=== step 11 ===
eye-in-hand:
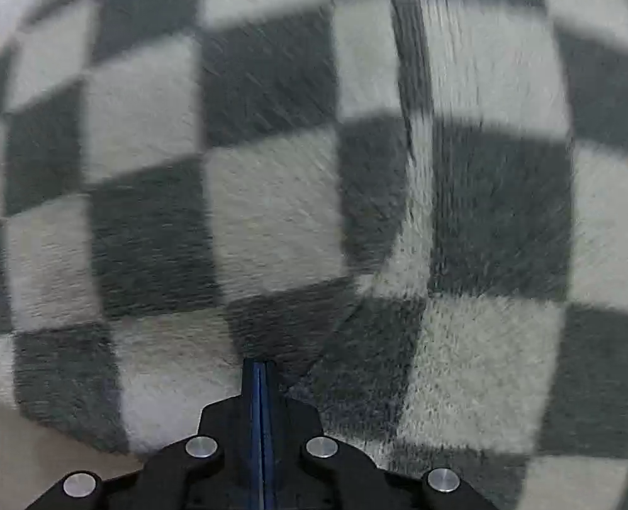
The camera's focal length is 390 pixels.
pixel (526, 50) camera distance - 0.11 m.
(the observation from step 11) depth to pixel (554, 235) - 0.11 m.
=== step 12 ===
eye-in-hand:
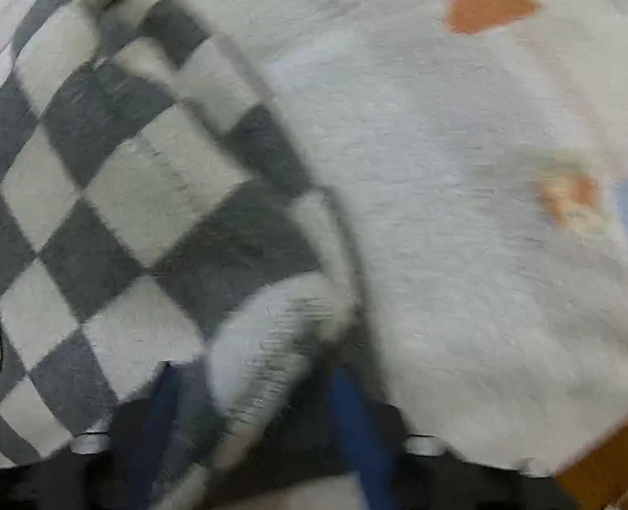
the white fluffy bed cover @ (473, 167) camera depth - 0.15 m.
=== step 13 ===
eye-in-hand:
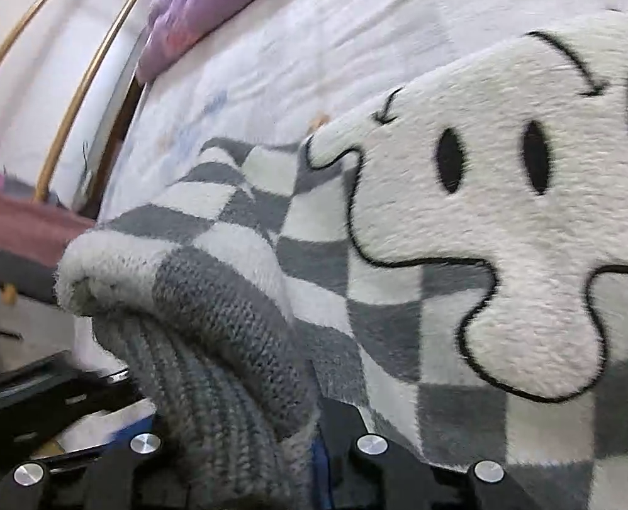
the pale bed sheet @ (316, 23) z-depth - 0.45 m.
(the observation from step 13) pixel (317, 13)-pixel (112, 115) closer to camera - Pixel (317, 13).
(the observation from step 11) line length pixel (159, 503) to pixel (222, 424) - 0.03 m.
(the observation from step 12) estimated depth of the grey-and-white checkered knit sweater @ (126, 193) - 0.15 m.
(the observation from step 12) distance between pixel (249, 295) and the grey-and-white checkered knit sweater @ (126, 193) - 0.07 m.
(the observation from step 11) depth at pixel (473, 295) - 0.11 m.
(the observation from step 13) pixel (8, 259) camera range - 0.96 m.
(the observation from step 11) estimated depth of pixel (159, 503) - 0.05 m.
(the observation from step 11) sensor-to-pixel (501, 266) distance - 0.11 m.
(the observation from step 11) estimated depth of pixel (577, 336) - 0.10 m.
